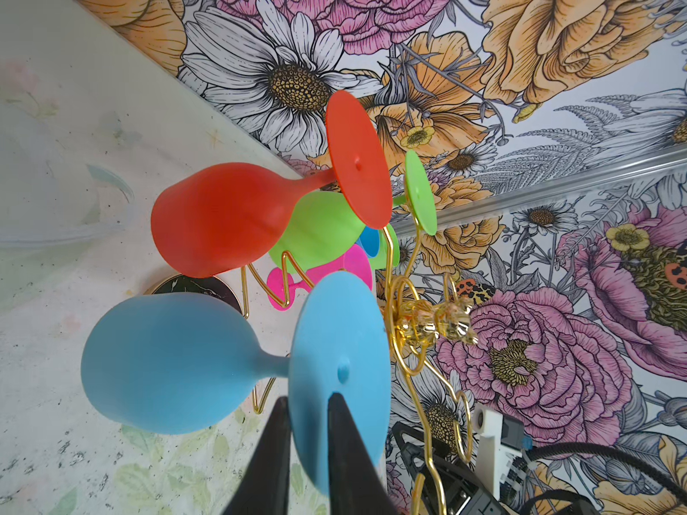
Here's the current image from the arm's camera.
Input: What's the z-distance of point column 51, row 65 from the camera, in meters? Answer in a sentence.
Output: It's about 0.278 m away.
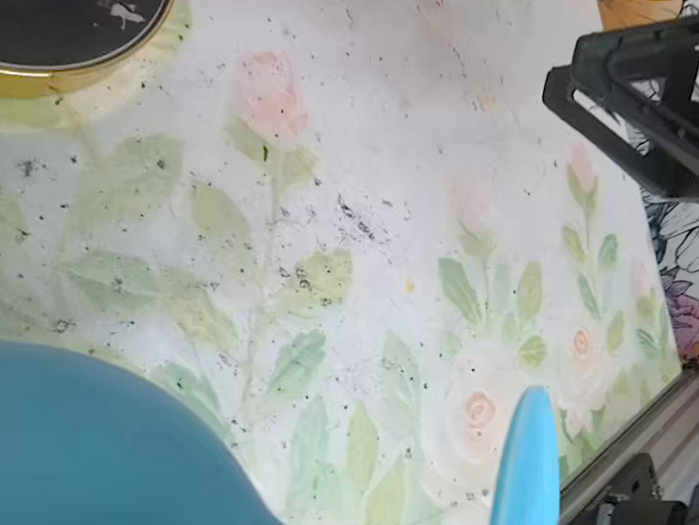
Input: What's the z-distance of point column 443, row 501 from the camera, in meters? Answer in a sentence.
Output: It's about 0.381 m away.
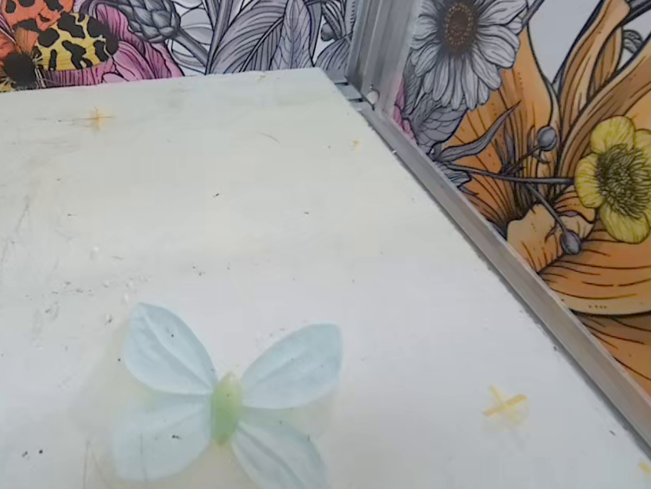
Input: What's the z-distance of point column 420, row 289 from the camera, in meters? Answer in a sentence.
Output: It's about 0.298 m away.
